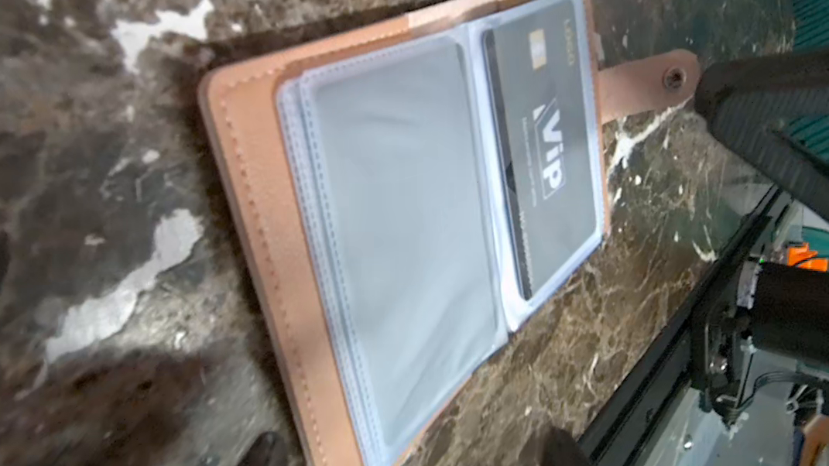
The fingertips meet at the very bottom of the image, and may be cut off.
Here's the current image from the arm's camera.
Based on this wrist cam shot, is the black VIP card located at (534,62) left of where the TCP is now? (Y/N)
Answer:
N.
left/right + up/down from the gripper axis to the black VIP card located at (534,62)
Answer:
4.3cm right / 3.9cm up.
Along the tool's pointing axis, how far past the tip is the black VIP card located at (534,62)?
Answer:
10.2cm.
